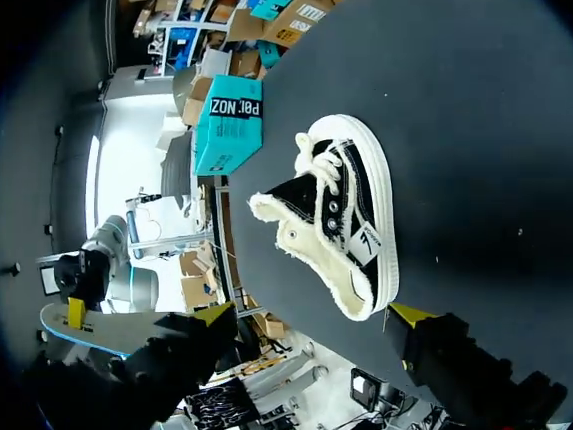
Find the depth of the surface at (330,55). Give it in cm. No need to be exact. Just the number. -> 29
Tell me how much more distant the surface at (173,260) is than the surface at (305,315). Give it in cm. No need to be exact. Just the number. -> 232
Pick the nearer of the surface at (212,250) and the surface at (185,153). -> surface at (212,250)
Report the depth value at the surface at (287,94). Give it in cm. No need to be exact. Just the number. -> 42
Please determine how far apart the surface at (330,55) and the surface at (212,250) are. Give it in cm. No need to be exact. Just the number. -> 149
